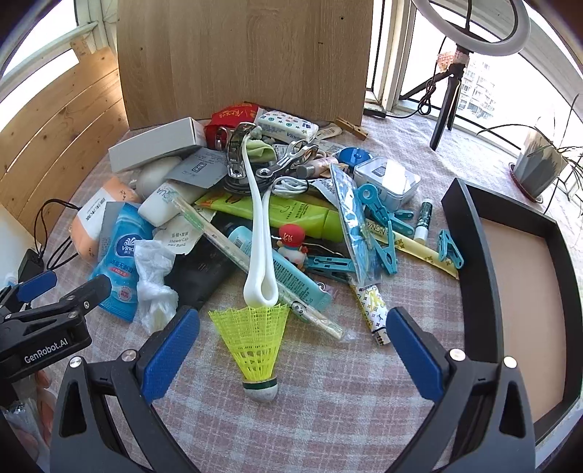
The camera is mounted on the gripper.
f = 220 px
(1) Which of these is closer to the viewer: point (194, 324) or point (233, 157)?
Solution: point (194, 324)
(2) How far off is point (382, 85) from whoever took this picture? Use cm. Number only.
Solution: 36.2
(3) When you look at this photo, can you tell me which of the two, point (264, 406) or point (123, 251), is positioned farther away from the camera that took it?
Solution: point (123, 251)
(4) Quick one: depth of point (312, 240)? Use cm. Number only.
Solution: 20.3
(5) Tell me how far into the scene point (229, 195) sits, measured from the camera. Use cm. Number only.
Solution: 21.2
